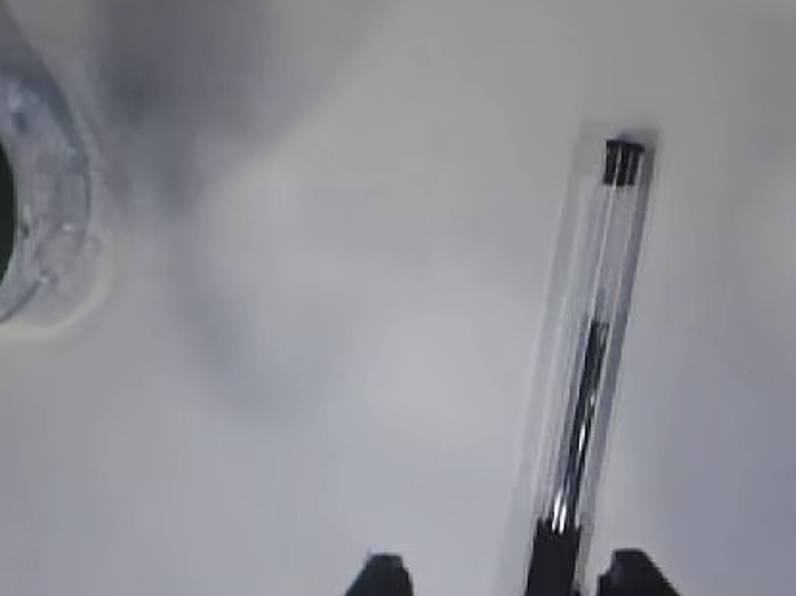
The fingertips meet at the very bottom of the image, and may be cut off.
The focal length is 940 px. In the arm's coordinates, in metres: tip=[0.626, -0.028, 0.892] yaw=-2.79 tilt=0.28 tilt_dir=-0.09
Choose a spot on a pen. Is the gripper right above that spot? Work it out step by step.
Pen: at (572, 480)
Going straight down, the gripper lands at: (593, 376)
Error right in the picture ≈ -0.005 m
Error up in the picture ≈ -0.024 m
Picture right, in the arm's axes = (cos(yaw), sin(yaw)) = (cos(-2.79), sin(-2.79)) = (-0.939, -0.344)
Picture up, in the arm's axes = (-sin(yaw), cos(yaw)) = (0.344, -0.939)
Move = error right × picture right + error up × picture up = -0.005 × (-0.939, -0.344) + (-0.024) × (0.344, -0.939) = (-0.004, 0.024) m
Target = tip + move = (0.626, -0.028) + (-0.004, 0.024) = (0.622, -0.004) m
Distance to move = √((-0.004)² + 0.024²) = 0.024 m
Lined up (within 0.02 m)? 0.024 ≥ 0.02, so no
